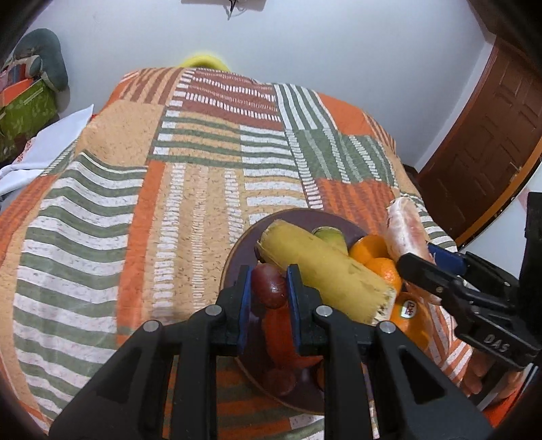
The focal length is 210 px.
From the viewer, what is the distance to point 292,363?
3.99 inches

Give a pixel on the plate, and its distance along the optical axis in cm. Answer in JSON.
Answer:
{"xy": [237, 250], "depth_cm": 15.7}

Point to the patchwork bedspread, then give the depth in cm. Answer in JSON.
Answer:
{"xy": [136, 190], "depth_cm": 18.0}

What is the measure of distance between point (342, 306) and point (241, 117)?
31.5cm

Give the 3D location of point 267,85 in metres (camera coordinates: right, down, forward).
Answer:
(-0.009, -0.303, 0.405)

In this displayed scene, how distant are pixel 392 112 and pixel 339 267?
66.27 inches

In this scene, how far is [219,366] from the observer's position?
11.1 cm

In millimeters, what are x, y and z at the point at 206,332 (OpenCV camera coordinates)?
(-24, 41, 64)

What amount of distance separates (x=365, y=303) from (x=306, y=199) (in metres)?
0.174

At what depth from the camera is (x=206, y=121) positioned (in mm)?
273

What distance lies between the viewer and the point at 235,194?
23.1 centimetres

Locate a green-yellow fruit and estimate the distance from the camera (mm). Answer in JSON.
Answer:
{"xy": [329, 234], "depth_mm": 177}

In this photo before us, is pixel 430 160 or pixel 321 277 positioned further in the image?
pixel 430 160

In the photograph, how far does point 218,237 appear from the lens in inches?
7.39

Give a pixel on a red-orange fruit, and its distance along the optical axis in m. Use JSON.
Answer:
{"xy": [278, 335], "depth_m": 0.106}

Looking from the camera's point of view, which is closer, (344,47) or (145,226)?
(145,226)

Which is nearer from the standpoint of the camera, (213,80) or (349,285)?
(349,285)

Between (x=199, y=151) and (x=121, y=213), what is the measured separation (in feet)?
0.421

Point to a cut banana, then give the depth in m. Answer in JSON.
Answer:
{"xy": [322, 274], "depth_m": 0.120}

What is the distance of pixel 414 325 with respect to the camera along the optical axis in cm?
11.1

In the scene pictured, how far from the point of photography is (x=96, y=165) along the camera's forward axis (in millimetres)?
166

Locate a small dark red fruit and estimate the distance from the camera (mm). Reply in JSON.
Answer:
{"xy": [271, 286], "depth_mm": 111}

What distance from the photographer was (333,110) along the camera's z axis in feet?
1.296
